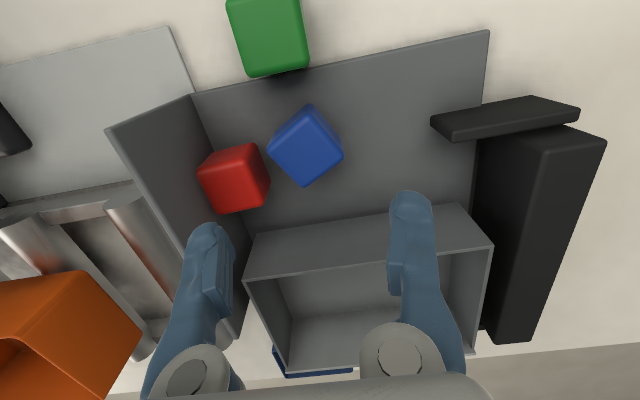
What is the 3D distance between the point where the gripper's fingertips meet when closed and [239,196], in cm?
14.5

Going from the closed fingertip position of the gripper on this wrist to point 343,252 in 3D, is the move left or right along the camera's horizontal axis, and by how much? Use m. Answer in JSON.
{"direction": "right", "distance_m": 0.029}

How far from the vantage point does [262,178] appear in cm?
26.4

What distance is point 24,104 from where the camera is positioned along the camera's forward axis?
0.26 metres

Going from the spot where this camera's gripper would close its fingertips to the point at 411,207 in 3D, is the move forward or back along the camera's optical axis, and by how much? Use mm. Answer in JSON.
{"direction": "back", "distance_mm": 21}

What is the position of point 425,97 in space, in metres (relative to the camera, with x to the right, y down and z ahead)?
(0.101, -0.098, 0.252)

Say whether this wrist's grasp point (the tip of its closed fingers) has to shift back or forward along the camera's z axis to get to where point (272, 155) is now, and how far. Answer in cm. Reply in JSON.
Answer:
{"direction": "forward", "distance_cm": 10.5}

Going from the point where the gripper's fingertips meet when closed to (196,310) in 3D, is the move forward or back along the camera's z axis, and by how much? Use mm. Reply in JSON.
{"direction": "back", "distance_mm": 39}

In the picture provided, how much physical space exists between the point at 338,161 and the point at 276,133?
65 mm

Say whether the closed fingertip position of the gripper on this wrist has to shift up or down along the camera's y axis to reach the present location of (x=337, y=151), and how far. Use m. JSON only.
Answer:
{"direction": "up", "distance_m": 0.053}

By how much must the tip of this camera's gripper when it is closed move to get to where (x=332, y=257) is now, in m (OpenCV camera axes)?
(0.018, 0.046, 0.141)

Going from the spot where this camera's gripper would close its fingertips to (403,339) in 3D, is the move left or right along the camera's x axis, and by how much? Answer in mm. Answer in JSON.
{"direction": "right", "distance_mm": 25}

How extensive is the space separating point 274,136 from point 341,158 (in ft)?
0.21

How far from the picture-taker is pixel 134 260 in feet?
1.23

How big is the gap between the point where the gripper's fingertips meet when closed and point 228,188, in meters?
0.15

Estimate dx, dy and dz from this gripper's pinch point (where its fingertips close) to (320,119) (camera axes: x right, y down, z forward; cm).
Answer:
(0.6, -8.3, 11.1)

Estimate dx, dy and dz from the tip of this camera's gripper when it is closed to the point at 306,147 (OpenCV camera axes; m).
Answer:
(-0.006, -0.056, 0.101)

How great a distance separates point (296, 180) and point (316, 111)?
0.07 metres

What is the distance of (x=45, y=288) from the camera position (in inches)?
10.93

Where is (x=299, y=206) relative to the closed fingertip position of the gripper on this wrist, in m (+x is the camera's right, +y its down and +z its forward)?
(-0.019, -0.004, 0.194)
